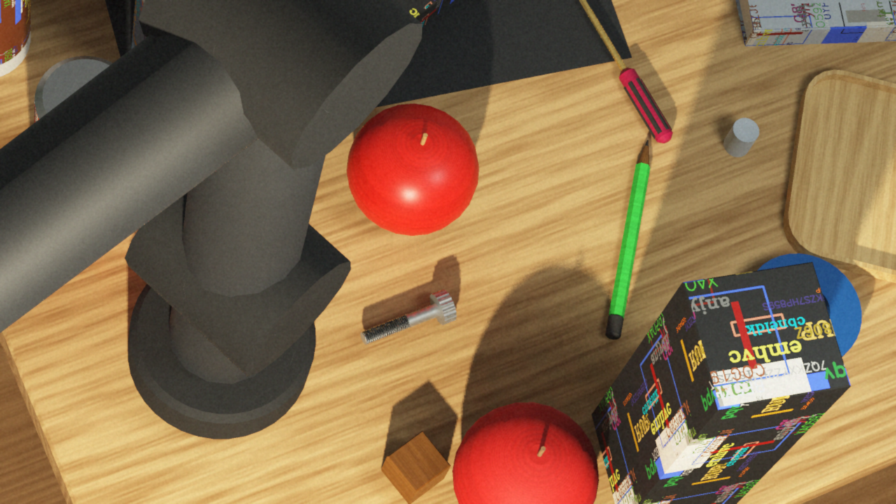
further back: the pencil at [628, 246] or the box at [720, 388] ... the pencil
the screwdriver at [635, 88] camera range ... 1.38 m
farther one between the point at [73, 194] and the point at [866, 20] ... the point at [866, 20]
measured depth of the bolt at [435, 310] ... 1.29 m
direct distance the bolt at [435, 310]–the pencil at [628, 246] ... 0.13 m
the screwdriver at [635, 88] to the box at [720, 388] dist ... 0.32 m
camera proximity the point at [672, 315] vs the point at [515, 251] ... the point at [672, 315]
